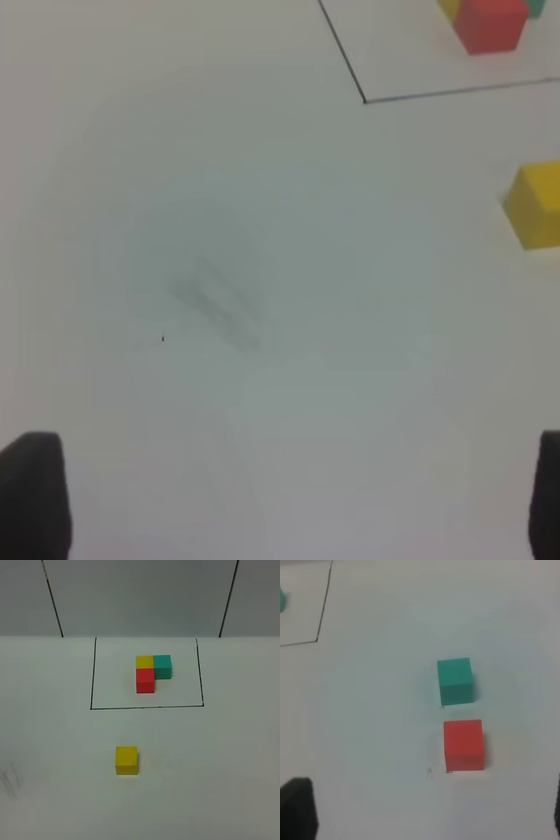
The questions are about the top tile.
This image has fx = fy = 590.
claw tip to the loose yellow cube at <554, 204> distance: 28.8 centimetres.
